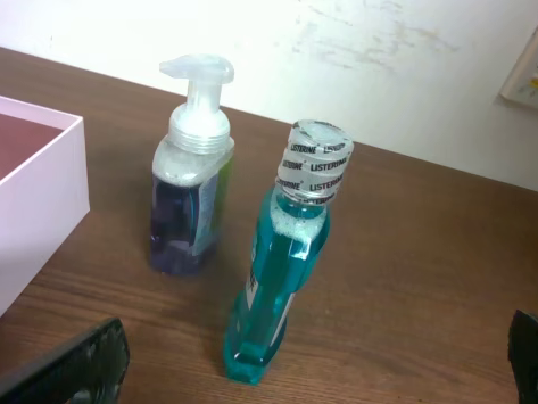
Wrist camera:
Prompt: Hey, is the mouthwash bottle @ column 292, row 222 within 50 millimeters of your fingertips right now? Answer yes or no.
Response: No.

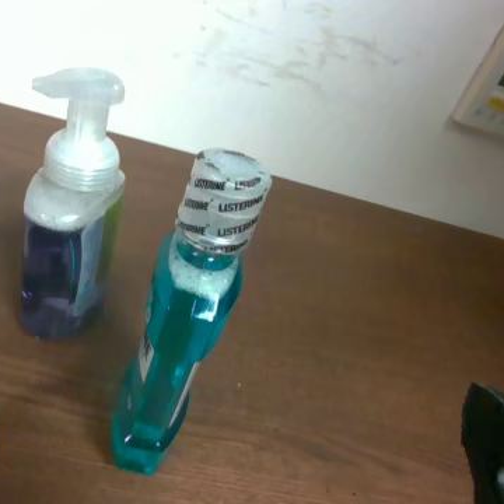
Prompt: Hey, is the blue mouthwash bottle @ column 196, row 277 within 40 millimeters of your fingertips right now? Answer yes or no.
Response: No.

